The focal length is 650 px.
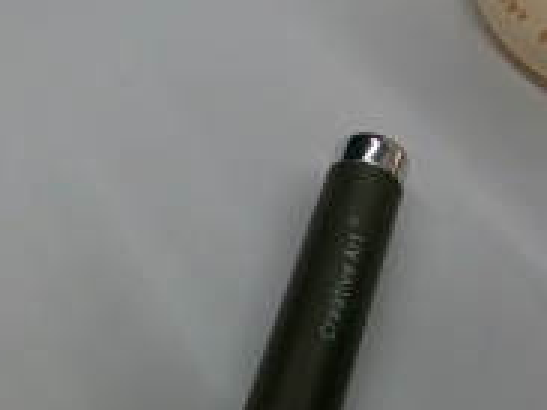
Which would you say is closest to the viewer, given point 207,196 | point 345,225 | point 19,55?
point 345,225

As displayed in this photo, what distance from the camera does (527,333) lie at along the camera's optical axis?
0.529ft

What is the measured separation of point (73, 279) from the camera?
6.26 inches

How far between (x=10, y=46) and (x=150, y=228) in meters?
0.081

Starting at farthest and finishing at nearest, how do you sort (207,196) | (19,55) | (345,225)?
(19,55) > (207,196) > (345,225)

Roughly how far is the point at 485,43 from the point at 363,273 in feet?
0.345

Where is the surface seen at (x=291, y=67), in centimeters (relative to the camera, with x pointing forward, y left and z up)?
(19.9, -0.5, 4.3)

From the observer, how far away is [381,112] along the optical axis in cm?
19.2

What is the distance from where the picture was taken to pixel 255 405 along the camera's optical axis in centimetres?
13.4

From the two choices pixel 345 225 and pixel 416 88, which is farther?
pixel 416 88

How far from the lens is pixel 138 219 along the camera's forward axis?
6.64 inches

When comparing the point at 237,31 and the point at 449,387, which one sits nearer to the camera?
the point at 449,387

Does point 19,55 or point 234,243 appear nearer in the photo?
point 234,243

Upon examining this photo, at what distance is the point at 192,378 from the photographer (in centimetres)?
14.9

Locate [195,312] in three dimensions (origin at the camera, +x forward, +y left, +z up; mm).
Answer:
(157, 19, -26)

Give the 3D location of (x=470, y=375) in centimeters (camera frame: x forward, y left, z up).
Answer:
(15.5, -4.5, -3.9)

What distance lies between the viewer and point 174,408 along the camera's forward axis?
146 millimetres

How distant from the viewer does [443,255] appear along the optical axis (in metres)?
0.170

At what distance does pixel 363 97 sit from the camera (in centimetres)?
19.5

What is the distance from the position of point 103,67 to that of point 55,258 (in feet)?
0.213

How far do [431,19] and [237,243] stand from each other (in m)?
0.104
